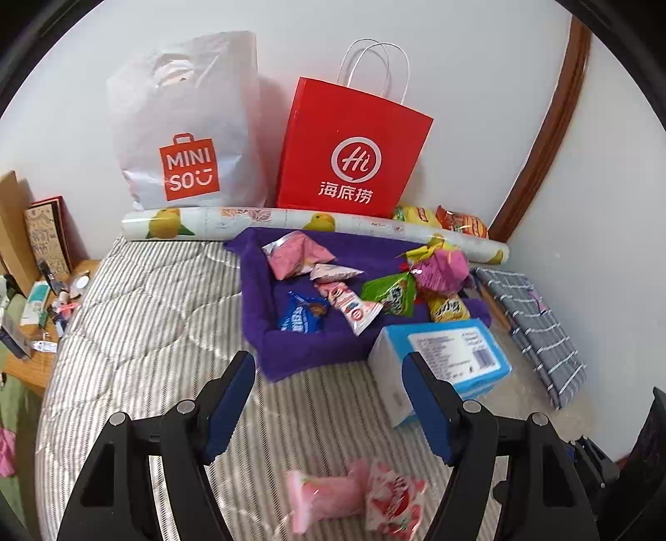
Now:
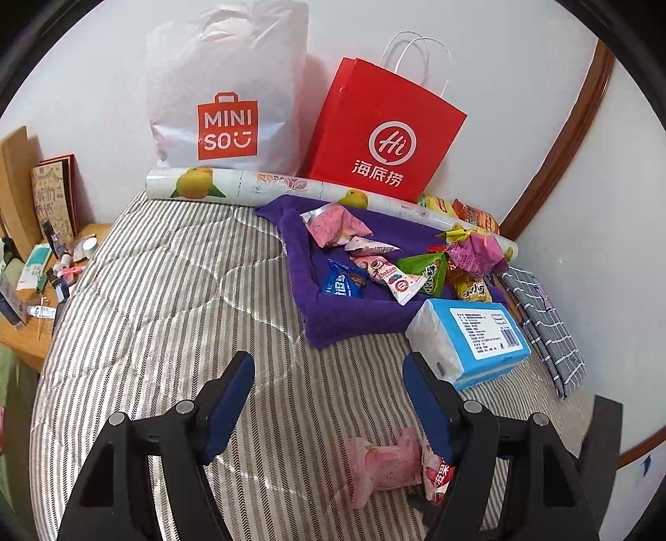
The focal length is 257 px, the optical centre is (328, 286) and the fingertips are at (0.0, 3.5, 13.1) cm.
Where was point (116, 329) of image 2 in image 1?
[99, 368]
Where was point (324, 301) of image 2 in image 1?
[273, 339]
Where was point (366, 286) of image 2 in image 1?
[327, 315]
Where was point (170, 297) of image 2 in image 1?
[144, 338]
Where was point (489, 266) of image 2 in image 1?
[455, 284]
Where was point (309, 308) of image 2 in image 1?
[261, 345]
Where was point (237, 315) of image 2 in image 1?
[199, 352]
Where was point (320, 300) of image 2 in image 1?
[268, 338]
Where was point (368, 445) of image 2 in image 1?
[305, 478]
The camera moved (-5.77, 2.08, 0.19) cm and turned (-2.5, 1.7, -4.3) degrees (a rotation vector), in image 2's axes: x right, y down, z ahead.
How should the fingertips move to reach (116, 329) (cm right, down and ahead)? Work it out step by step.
In image 1: (99, 368)
Lens distortion: too large to triangulate
Estimated depth ≈ 17.2 cm
Right of the camera ≈ -19.3 cm
Down from the camera ≈ 4.0 cm
From the fingertips = (right, down, depth) − fingertips = (-19.3, 4.0, 17.2) − (0.0, 3.5, 13.1) = (-19.3, 0.5, 4.1) cm
Is that point where the fingertips would close? no
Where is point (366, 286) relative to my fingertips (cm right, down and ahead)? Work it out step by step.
In image 1: (327, 315)
Lens distortion: small
Without the rotation = (327, 315) rotated by (2.5, -1.7, 4.3) degrees = (318, 303)
Disparity in x = 318 − 366 = -48 px
Pixels from centre = 318 − 328 = -10 px
Depth = (focal length × move right − pixels from centre × move ahead) ÷ disparity = (257 × (-5.77) − (-10) × 0.19) ÷ (-48) = (-1482.89 − (-1.9)) ÷ (-48) = -1480.99 ÷ (-48) = 30.9 cm
Right of the camera = (x − centre x) × depth ÷ focal length = (366 − 328) × 30.9 ÷ 257 = 4.6 cm
Down from the camera = (y − centre y) × depth ÷ focal length = (286 − 286) × 30.9 ÷ 257 = 0.0 cm
From the fingertips = (right, down, depth) − fingertips = (4.6, 0.0, 30.9) − (0.0, 3.5, 13.1) = (4.6, -3.5, 17.8) cm
Is that point where the fingertips would close? no
